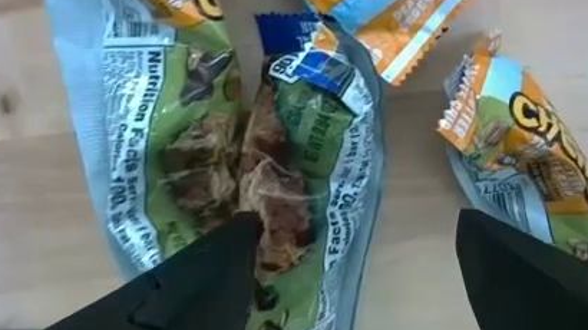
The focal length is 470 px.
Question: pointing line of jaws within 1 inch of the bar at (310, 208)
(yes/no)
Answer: Yes.

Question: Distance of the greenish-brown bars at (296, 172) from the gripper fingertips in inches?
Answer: Around 0.9 inches.

